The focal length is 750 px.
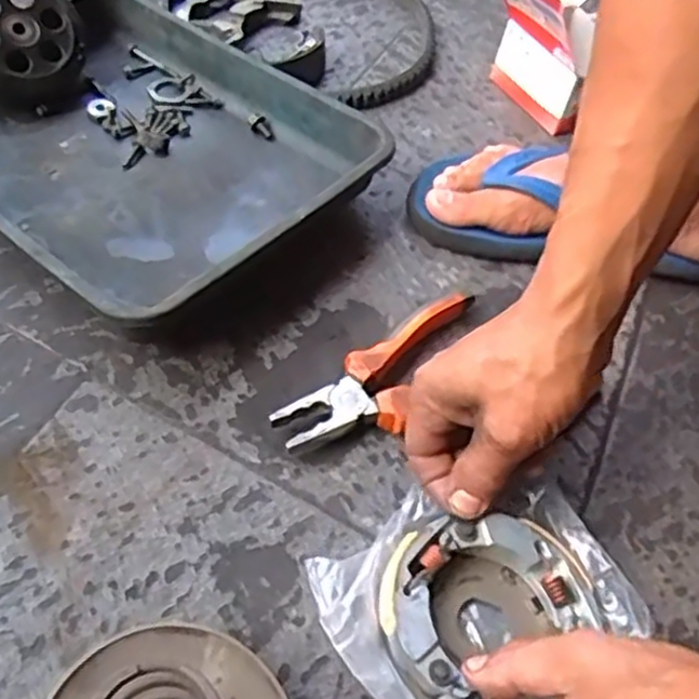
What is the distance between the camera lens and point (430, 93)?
2.294 ft

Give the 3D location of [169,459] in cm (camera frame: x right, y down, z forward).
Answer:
(-10.7, 6.5, 44.7)

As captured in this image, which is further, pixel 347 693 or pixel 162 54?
pixel 162 54

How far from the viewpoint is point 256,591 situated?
0.412 m

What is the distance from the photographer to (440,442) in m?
0.433

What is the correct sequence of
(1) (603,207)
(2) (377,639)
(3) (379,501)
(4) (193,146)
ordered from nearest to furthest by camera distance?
(1) (603,207) → (2) (377,639) → (3) (379,501) → (4) (193,146)

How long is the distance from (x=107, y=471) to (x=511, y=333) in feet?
0.788

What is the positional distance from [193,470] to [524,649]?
197 millimetres

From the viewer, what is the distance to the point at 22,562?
0.398 metres

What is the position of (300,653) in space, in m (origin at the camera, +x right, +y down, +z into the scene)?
(-0.026, 0.152, 0.399)

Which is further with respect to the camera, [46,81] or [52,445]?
[46,81]

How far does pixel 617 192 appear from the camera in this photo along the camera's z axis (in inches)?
14.15

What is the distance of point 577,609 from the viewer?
0.417 meters

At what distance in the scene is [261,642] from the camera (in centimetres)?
39.7

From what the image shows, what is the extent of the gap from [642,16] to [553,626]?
30.1cm

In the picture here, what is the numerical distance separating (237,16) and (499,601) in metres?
0.561

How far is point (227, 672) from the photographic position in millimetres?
367

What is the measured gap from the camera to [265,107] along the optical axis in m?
0.614

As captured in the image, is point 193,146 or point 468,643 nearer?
point 468,643

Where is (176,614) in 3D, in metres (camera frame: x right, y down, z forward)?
(-0.090, 0.136, 0.398)

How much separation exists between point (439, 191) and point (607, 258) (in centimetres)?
22.4

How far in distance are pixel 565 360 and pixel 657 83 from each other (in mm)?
132

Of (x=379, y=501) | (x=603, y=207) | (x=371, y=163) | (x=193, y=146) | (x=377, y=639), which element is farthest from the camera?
(x=193, y=146)
